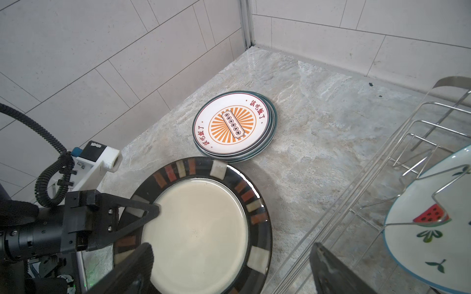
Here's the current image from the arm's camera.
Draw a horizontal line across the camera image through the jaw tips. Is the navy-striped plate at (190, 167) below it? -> no
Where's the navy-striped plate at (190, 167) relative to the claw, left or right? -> left
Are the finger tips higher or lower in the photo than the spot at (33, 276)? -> higher
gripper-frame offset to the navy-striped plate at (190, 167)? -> left by 6.0 cm, down by 5.5 cm, forward by 18.7 cm
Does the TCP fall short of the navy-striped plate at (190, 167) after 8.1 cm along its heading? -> yes
